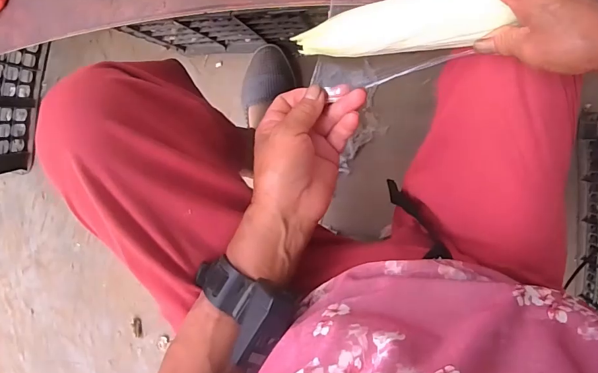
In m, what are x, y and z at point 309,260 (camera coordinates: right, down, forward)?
(0.009, 0.072, 0.391)

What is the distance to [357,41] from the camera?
311mm

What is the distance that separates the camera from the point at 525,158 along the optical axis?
1.014ft

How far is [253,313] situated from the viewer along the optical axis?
0.916ft

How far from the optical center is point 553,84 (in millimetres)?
282

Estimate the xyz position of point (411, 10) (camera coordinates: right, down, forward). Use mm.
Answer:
(84, -139, 290)

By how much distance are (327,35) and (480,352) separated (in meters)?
0.26

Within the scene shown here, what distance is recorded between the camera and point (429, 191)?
1.296ft

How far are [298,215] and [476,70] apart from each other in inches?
7.67

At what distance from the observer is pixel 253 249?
312mm

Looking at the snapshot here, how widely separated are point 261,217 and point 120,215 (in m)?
0.11

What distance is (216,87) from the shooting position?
668 mm

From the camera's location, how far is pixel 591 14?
0.607 feet

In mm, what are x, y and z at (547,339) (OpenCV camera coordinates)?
(145, 96, 199)

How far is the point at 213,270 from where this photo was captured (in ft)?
1.04

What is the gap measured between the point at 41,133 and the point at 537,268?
44.6cm
